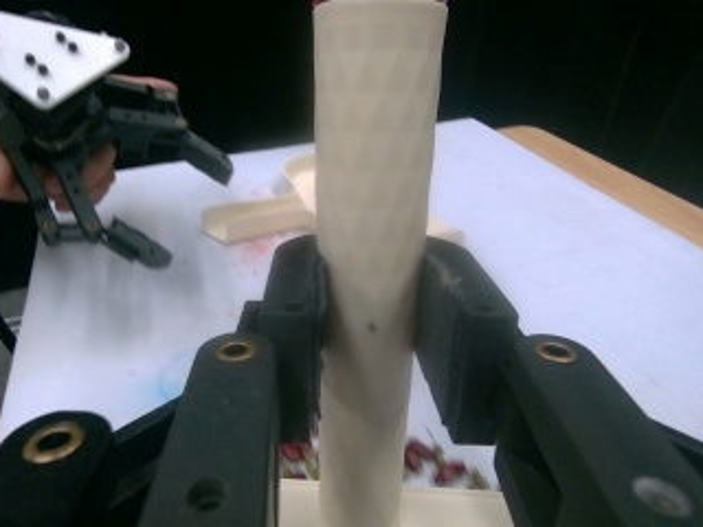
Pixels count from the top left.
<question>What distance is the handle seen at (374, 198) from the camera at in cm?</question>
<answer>Roughly 8.5cm.</answer>
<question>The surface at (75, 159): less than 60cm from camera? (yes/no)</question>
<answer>Yes.</answer>
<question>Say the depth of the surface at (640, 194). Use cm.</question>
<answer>Roughly 49.8cm.</answer>
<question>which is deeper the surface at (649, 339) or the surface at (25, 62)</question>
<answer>The surface at (649, 339).</answer>
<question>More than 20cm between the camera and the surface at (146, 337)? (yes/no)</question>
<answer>Yes.</answer>
